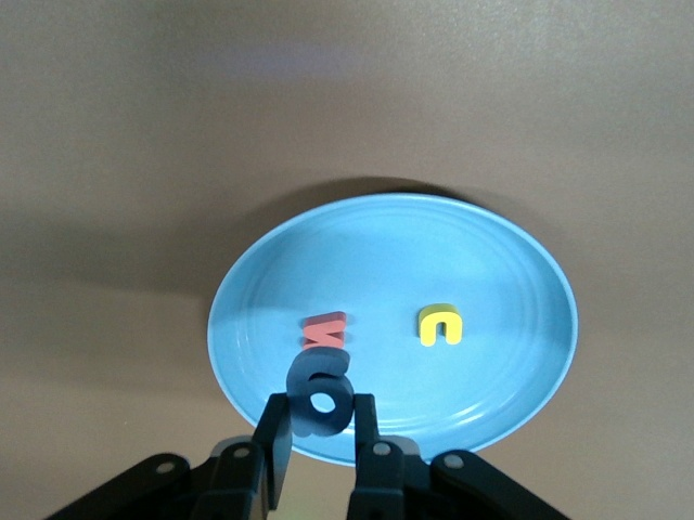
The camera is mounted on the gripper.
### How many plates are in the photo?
There is one plate.

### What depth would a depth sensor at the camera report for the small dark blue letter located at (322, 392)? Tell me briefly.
14.6 cm.

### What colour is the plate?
The plate is light blue.

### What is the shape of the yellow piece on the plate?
It is an arch, like a lowercase n or an upside-down U.

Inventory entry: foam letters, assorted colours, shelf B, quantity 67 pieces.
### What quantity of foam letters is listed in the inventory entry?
The entry lists 67 pieces.

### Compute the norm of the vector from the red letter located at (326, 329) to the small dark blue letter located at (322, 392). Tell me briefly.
9.0 cm or so.

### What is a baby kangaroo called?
A joey

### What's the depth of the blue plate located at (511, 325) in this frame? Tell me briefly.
The camera is 23.4 cm from the blue plate located at (511, 325).

